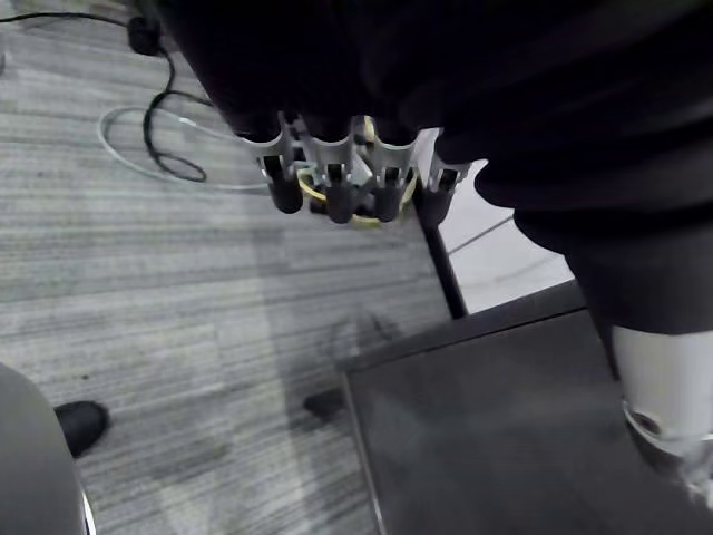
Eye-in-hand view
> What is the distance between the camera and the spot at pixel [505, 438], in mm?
219 mm
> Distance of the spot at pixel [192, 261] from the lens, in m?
0.593 m
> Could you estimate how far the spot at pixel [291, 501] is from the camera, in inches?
21.6 in
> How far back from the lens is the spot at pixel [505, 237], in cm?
71.1 cm
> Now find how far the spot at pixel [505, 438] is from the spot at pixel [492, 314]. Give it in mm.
82 mm
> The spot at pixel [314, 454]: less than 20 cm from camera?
no
